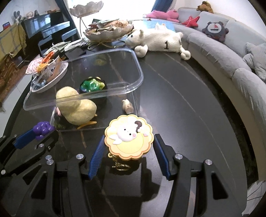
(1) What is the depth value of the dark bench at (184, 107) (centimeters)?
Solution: 22.3 centimeters
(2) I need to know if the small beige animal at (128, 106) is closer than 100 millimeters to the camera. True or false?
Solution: false
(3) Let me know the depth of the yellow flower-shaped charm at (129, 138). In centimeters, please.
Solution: 11.2 centimeters
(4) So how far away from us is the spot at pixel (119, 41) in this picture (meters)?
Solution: 0.536 meters
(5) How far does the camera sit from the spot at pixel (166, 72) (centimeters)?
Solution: 31.3 centimeters
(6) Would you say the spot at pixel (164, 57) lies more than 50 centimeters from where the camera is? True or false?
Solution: false
